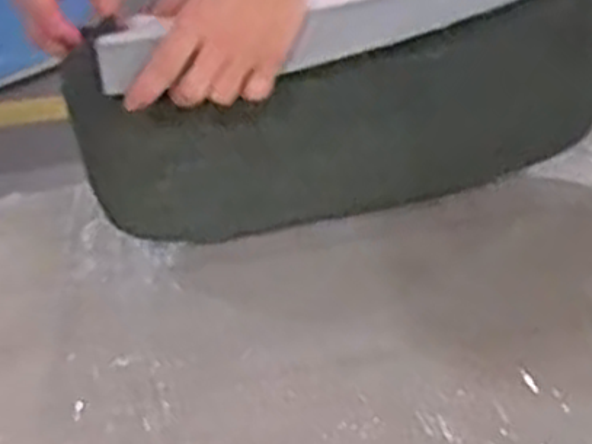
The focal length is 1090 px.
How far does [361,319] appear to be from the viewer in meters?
0.907

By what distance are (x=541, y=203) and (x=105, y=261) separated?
392 millimetres

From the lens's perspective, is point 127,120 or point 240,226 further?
point 240,226

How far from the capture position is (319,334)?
2.937 ft

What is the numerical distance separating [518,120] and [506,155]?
3.6 cm

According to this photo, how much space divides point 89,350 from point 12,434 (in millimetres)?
94

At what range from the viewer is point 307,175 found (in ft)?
3.113

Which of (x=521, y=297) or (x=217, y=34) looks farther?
(x=521, y=297)

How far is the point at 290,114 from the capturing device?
0.904m

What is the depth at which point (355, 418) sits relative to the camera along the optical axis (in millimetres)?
820

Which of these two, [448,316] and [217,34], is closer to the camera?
[217,34]

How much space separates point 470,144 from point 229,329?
26.8 centimetres

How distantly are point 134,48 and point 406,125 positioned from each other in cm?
24.0

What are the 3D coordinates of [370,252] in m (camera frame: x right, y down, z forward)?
(0.066, 0.027, 0.963)

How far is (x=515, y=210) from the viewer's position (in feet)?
3.208

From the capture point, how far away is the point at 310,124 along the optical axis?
0.913m

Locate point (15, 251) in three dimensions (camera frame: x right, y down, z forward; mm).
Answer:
(-256, 26, 1002)

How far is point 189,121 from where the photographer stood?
893 millimetres

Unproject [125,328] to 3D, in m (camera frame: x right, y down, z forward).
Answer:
(-0.140, 0.087, 0.902)

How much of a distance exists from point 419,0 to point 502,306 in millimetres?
259

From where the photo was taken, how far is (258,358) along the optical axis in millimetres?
873
